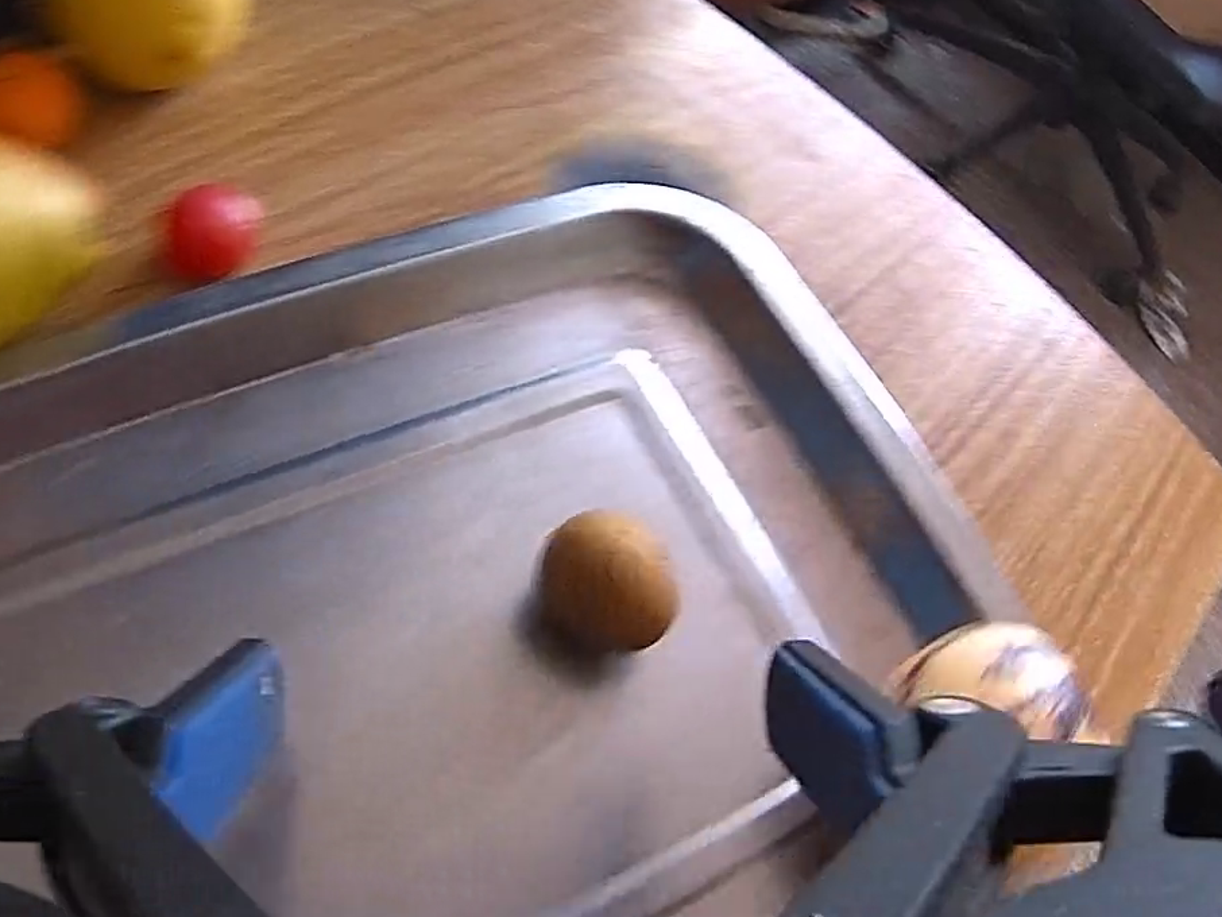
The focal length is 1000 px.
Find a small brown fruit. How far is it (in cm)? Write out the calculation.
Location: (610, 591)
Endpoints: (608, 511), (608, 650)
Apparent span = 650 − 511 = 139 px
Actual span ≈ 2.9 cm
Distance from the camera = focal length × actual span / apparent span = 1000 × 2.9 / 139 = 20.9 cm
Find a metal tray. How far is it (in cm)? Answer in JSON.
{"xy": [332, 457], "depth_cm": 21.7}
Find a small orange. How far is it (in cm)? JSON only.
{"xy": [26, 99], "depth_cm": 23.5}
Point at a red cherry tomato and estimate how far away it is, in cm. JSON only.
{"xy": [213, 225], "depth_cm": 22.9}
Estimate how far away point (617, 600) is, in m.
0.195
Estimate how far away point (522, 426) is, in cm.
23.0
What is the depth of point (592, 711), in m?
0.197
